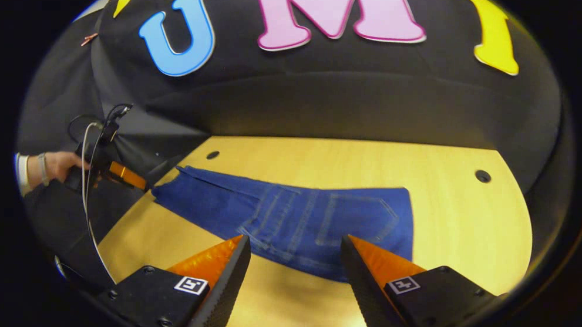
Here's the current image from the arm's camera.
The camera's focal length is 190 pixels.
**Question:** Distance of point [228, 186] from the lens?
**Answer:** Point [228, 186] lies at roughly 46.8 cm from the camera.

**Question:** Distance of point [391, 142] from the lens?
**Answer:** Point [391, 142] lies at roughly 48.2 cm from the camera.

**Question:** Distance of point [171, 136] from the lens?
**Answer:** Point [171, 136] lies at roughly 73.4 cm from the camera.

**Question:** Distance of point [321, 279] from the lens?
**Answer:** Point [321, 279] lies at roughly 23.5 cm from the camera.

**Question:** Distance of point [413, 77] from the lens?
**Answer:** Point [413, 77] lies at roughly 31.1 cm from the camera.

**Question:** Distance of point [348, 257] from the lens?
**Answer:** Point [348, 257] lies at roughly 11.6 cm from the camera.

